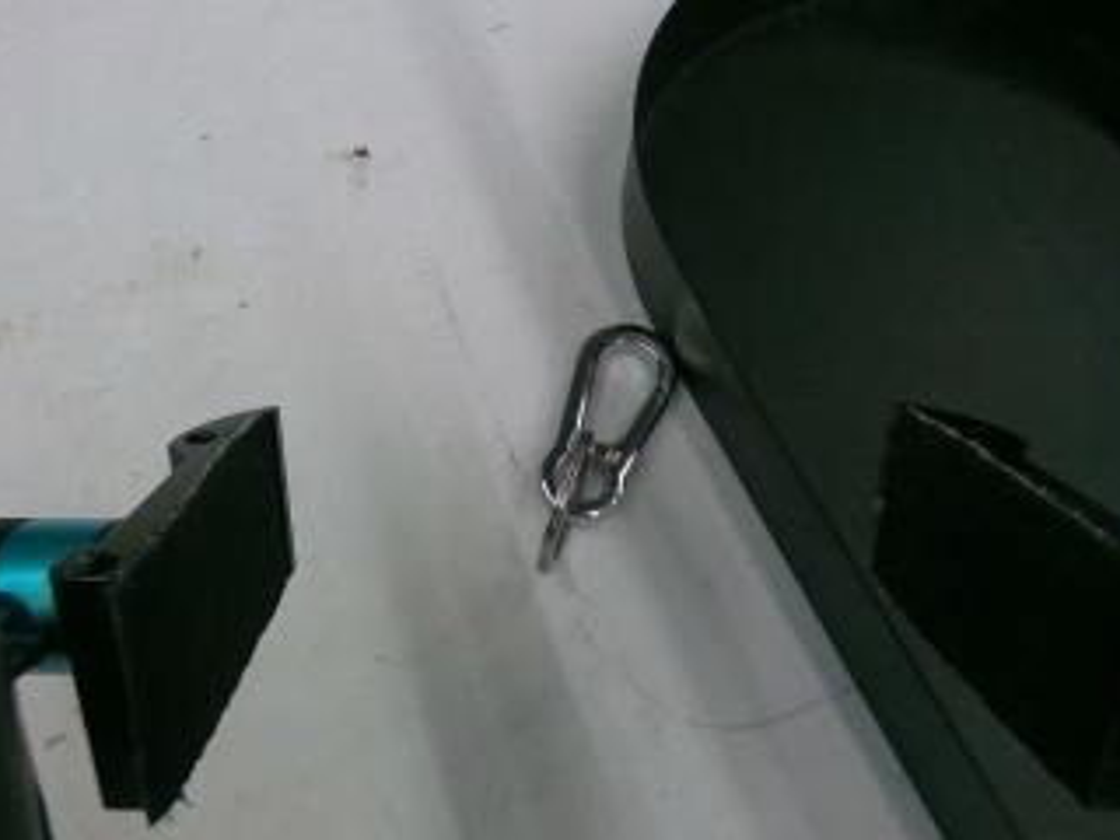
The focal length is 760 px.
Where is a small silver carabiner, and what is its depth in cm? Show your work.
Position in the image: (610, 456)
Edges: (576, 517), (640, 332)
Apparent size = sqrt((640 - 576)**2 + (517 - 332)**2) = 196 px
Real size ~ 4.6 cm
Depth = focal length * real size / apparent size = 760 * 4.6 / 196 = 17.8 cm
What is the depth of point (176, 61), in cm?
21.5
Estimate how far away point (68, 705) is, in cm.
15.6
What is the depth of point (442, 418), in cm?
17.6
